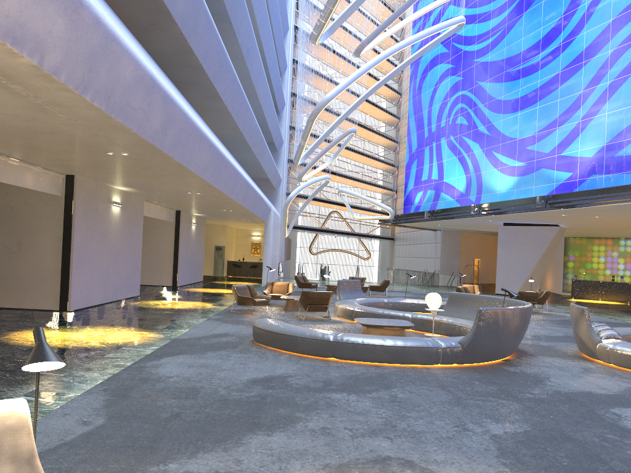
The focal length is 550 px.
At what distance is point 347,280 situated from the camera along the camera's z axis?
17.2 m

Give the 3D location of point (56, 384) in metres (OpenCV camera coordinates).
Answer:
(-3.13, 1.57, 6.61)

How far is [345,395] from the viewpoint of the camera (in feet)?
22.1

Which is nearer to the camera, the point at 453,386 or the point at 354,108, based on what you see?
the point at 453,386

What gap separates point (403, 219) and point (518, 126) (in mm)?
11228

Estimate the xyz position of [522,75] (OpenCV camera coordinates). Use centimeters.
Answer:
(1040, -904, 2747)

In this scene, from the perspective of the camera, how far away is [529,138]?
2671cm

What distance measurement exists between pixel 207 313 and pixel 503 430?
10.5 metres

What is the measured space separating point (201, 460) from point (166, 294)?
54.7ft

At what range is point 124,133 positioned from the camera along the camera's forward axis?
8501 mm

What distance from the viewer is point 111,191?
1602 cm

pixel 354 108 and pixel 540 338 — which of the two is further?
pixel 354 108

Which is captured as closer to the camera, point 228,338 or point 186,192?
point 228,338

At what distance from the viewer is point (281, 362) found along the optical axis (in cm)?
857

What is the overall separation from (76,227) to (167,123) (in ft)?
19.3

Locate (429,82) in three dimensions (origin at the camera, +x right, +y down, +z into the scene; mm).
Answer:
(7649, -11599, 36742)

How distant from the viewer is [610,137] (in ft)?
72.1

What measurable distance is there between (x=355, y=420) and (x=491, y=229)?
32623mm

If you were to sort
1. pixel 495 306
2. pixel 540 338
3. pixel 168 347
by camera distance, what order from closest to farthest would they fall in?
pixel 168 347 < pixel 495 306 < pixel 540 338

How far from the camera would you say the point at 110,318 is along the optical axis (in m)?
12.8

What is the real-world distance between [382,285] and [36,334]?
22512 millimetres

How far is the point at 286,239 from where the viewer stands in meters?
45.9

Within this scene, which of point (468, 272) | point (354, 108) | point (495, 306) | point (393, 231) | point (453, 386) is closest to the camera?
point (453, 386)
